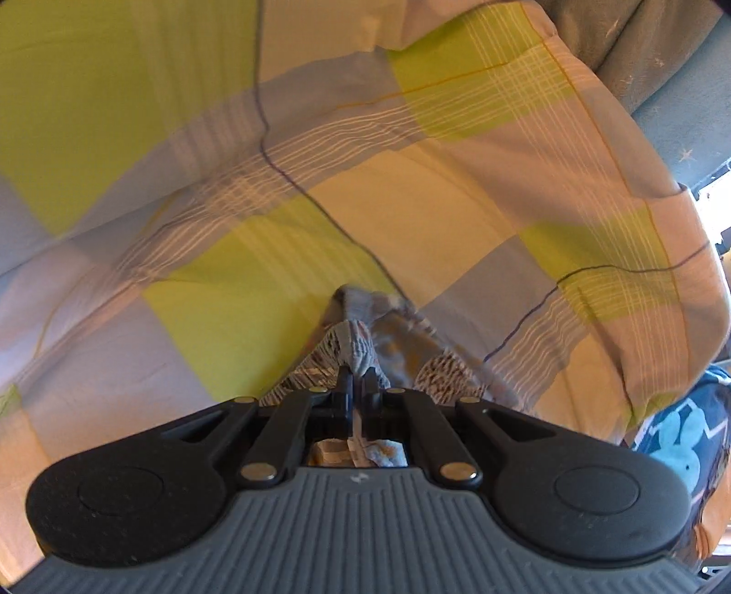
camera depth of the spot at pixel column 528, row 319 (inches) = 12.2
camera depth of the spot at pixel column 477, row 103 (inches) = 11.7
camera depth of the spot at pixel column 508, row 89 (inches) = 10.8
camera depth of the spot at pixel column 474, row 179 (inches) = 13.0
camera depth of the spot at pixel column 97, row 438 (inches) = 7.6
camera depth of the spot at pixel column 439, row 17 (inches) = 10.0
